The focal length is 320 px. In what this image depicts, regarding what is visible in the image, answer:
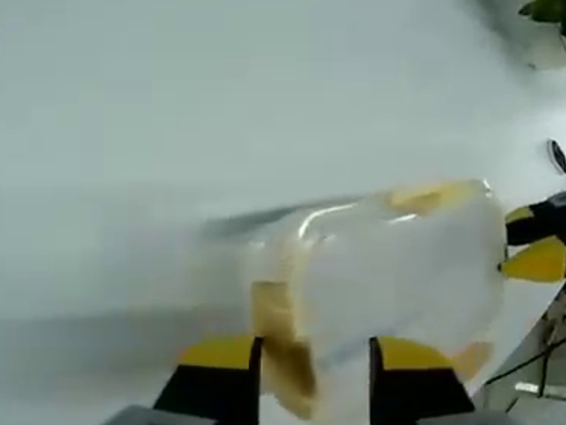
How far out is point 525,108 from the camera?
43.3 centimetres

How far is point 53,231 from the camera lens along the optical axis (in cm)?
13.7

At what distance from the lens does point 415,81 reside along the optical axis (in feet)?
0.895

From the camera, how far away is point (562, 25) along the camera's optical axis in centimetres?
32.9

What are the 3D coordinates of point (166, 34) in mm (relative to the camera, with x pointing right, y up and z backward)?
(-77, 110, -170)

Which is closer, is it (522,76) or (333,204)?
(333,204)

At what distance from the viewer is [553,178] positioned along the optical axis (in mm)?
477

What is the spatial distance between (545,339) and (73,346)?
363.8cm

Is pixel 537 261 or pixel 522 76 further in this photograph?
pixel 522 76

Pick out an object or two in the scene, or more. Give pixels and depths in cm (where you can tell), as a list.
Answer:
- clear plastic container (389,267)
- yellow latch (284,363): 11.4 cm
- white table (140,41): 16.3 cm

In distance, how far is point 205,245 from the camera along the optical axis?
17.6cm

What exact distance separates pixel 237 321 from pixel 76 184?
11.8cm

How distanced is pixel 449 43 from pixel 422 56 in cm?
8.5

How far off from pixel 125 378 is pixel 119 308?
4.1 centimetres

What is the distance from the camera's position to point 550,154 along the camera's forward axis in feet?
1.586

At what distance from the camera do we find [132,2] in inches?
6.27

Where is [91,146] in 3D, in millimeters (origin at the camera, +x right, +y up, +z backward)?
(-105, 33, -149)

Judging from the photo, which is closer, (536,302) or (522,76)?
(536,302)
